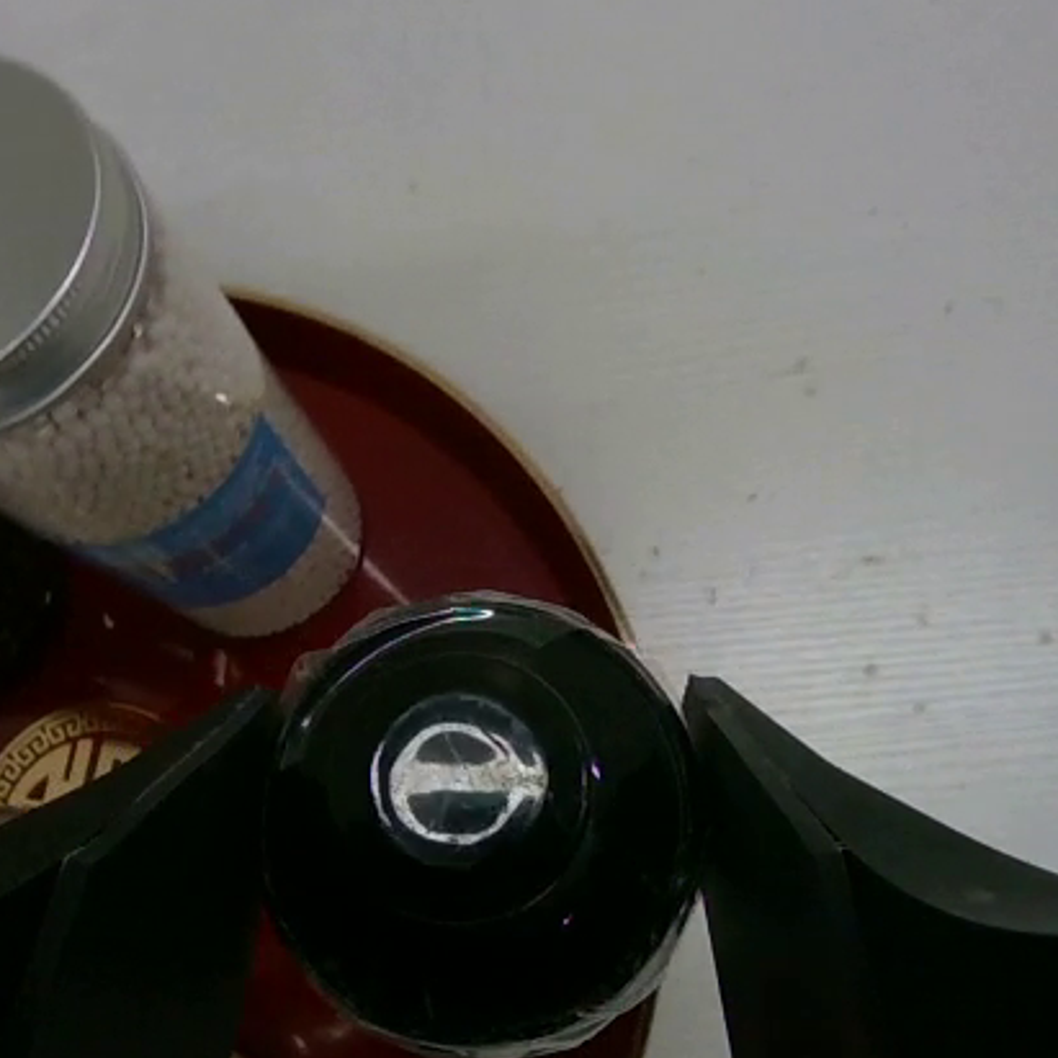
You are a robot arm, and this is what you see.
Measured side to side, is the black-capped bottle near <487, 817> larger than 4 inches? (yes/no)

No.

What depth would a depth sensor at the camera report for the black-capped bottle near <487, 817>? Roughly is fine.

5 inches.

